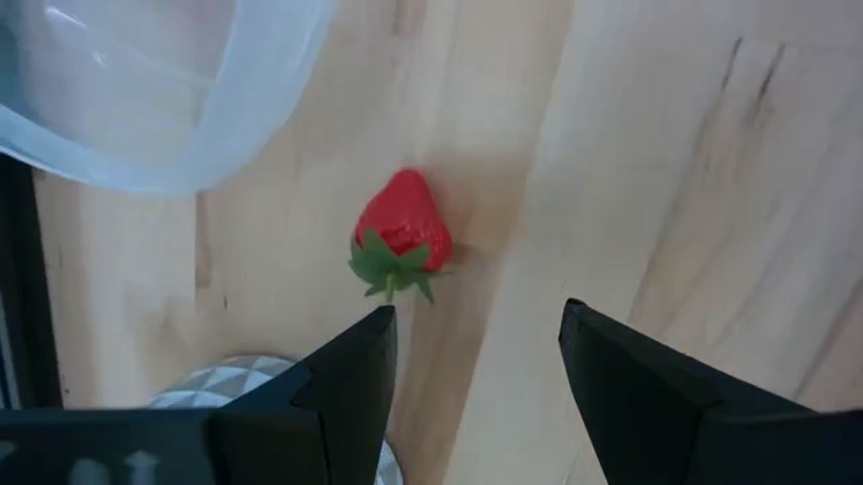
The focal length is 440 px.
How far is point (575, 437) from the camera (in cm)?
16.2
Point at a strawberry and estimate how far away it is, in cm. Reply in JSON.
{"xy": [399, 240], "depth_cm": 12.7}
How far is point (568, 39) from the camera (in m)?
0.125
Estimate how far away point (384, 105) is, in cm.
14.7
